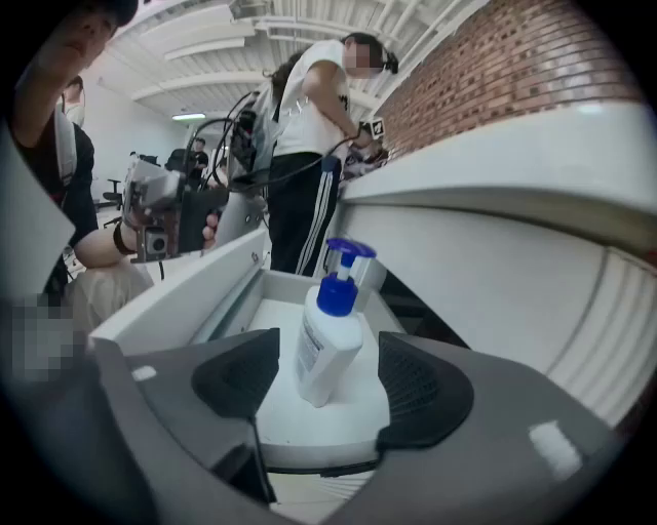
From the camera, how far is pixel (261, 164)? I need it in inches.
About 16.5 in from the camera.
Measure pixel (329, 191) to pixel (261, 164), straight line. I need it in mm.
Best guess: 242 mm.
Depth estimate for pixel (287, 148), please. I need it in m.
About 0.364 m from the camera.
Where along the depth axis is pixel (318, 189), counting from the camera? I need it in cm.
39.0 cm or so.
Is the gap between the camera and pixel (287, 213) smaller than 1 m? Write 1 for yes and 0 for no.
1
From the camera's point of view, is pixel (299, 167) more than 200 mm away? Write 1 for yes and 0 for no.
1
